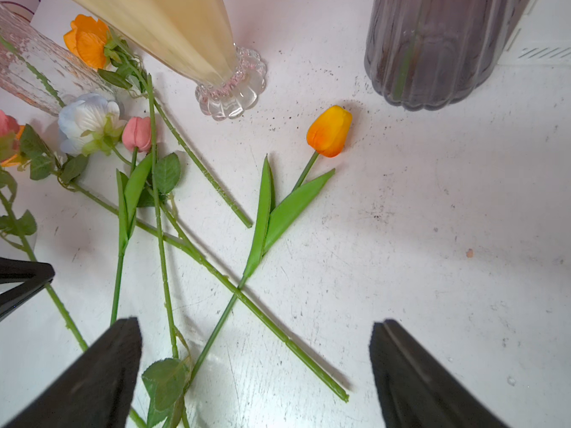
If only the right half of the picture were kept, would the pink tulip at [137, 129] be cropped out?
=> yes
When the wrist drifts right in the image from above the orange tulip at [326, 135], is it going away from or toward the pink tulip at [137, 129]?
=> away from
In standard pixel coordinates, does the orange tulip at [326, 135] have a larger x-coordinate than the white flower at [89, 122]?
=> yes
